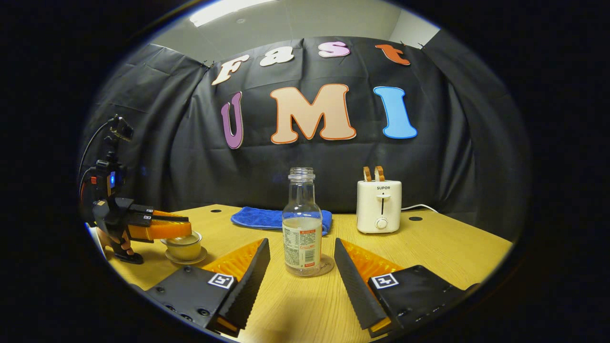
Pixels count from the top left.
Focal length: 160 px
Q1. What distance separates the surface at (291, 127) from the camera in centimetres? Roughly is fine.
A1. 62

Q2. The surface at (353, 275) — depth in centimetres? Roughly is fine.
A2. 8

Q3. Q: distance between the surface at (426, 220) and the surface at (291, 127) in centimetres? Roughly is fine.
A3. 68

Q4. Roughly how much farther back than the surface at (318, 271) is the surface at (211, 225) in centimetres? Roughly is fine.
A4. 22

Q5. I need to know: is the surface at (210, 242) nearer the camera than the surface at (426, 220) is? Reply YES or NO.
A5. YES

